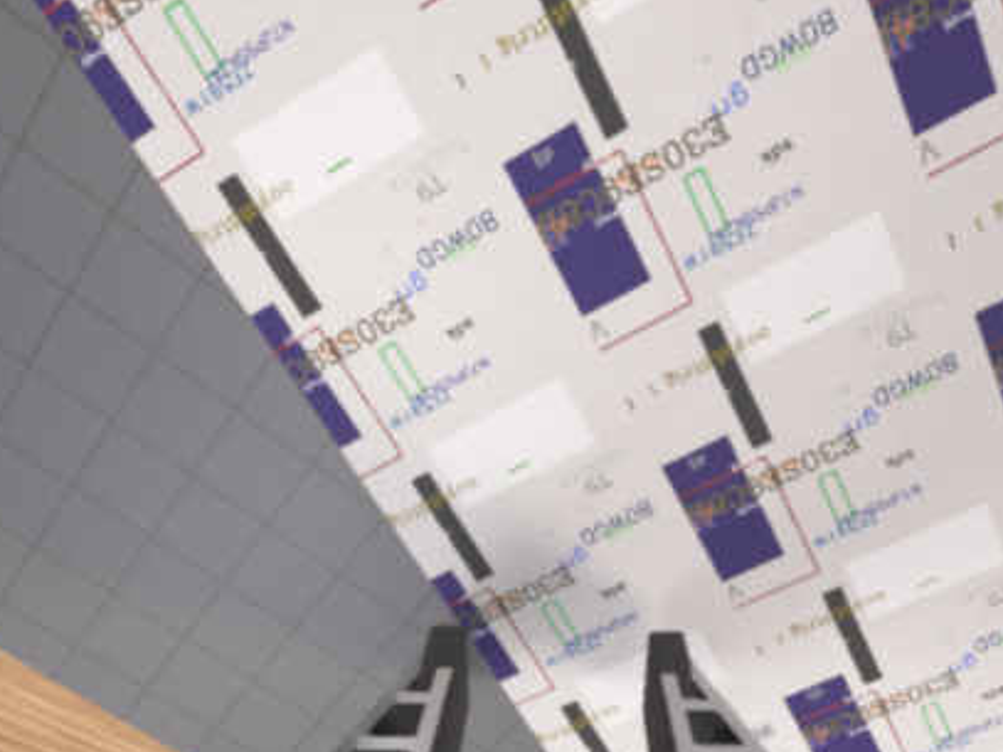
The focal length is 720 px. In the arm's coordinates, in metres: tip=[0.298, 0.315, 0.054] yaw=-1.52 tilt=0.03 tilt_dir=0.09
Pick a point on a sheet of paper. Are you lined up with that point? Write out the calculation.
Sheet of paper: pixel (807, 324)
Going straight down, the gripper lands at: (556, 651)
Error right in the picture ≈ 0.043 m
Error up in the picture ≈ 0.069 m
Picture right, in the arm's axes = (cos(yaw), sin(yaw)) = (cos(-1.52), sin(-1.52)) = (0.051, -0.999)
Picture up, in the arm's axes = (-sin(yaw), cos(yaw)) = (0.999, 0.051)
Move = error right × picture right + error up × picture up = 0.043 × (0.051, -0.999) + 0.069 × (0.999, 0.051) = (0.071, -0.039) m
Goal = tip + move = (0.298, 0.315) + (0.071, -0.039) = (0.369, 0.276) m
Distance to move = √(0.071² + (-0.039)²) = 0.081 m
Lined up (within 0.02 m)? 0.081 ≥ 0.02, so no
